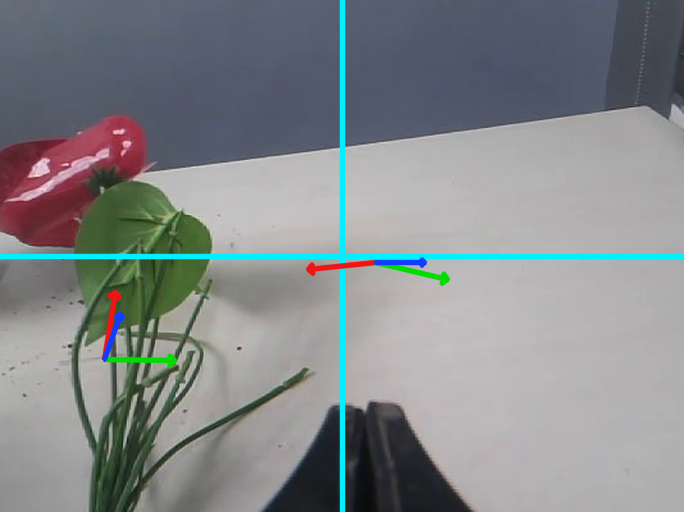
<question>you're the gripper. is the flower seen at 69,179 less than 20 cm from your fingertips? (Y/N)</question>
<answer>N</answer>
